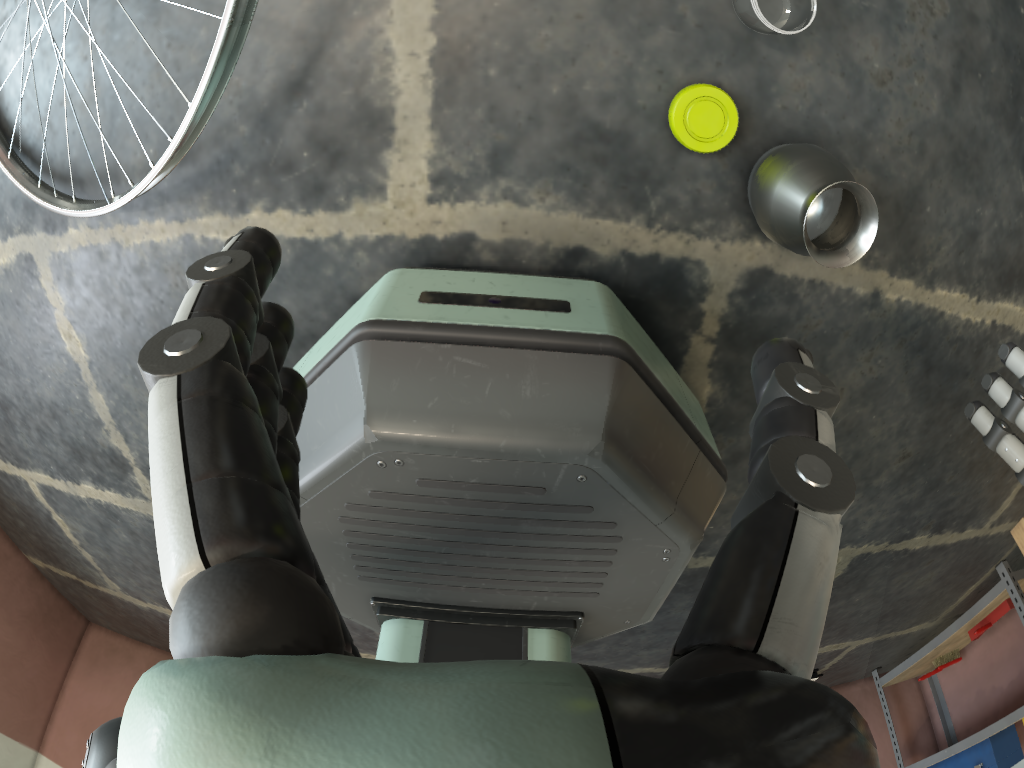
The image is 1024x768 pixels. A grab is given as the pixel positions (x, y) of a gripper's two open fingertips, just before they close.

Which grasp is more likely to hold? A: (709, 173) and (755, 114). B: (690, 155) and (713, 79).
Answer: B

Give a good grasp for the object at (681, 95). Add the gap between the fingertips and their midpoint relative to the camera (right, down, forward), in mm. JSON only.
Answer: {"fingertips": [[686, 155], [717, 79]], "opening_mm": 90, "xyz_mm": [196, -274, 440]}

